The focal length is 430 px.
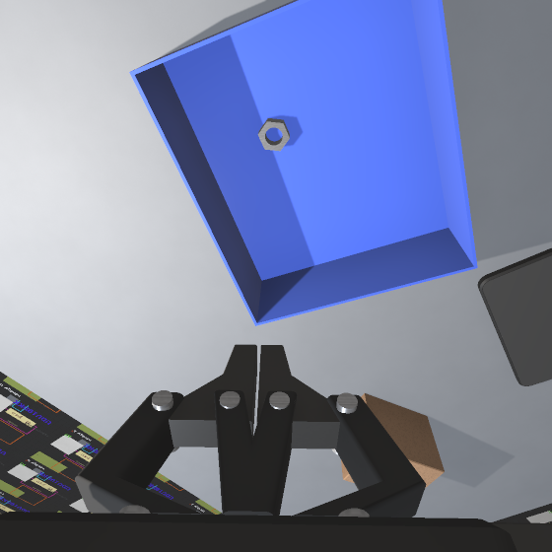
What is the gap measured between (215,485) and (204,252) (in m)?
0.347

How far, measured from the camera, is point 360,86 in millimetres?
291

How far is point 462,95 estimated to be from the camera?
0.294m

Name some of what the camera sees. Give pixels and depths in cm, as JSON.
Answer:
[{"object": "nut", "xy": [270, 143], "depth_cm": 30.6}, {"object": "phone", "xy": [523, 314], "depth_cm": 38.3}, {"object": "bin", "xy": [340, 160], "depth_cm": 31.8}]

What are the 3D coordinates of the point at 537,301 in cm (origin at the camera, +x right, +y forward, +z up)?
(22.6, 37.5, -2.2)

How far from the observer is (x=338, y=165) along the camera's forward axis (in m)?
0.320

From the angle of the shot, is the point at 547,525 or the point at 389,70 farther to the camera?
the point at 389,70

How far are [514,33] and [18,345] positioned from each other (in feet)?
1.619

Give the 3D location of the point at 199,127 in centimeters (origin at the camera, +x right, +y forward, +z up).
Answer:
(-5.4, 30.9, 10.6)

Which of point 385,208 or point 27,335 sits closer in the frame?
point 385,208

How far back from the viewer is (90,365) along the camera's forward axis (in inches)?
17.64

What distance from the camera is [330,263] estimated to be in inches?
14.27

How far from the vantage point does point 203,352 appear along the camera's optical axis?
433 mm

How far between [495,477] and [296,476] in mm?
243

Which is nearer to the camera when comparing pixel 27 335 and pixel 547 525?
pixel 547 525

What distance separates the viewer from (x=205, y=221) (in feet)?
0.933

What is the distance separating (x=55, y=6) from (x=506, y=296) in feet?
1.306

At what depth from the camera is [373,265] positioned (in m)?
0.339
